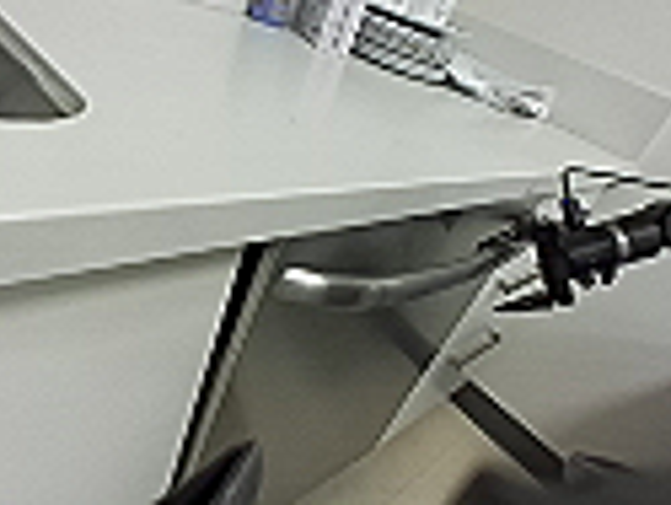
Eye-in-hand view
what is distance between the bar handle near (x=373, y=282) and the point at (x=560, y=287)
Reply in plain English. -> Looks like 31.7 cm.
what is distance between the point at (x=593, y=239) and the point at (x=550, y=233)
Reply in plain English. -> Looks like 5.2 cm.
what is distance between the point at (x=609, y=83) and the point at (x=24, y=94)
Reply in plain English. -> Looks like 121.1 cm.
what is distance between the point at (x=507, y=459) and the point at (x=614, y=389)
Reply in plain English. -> Looks like 38.8 cm.
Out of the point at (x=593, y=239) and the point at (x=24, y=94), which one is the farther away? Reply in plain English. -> I think the point at (x=593, y=239).
